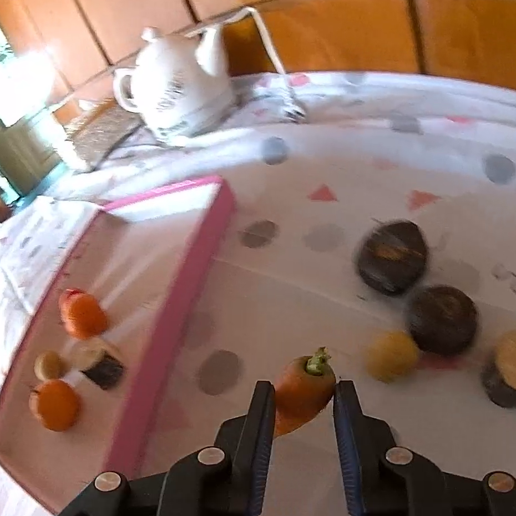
the yellow fruit @ <391, 357> physical width: 2.9 cm
distance camera to the bench @ <505, 495>: 5.6 cm
distance from camera to the carrot @ <304, 390>: 12.0 cm
the yellow fruit @ <391, 357> observed depth: 16.9 cm
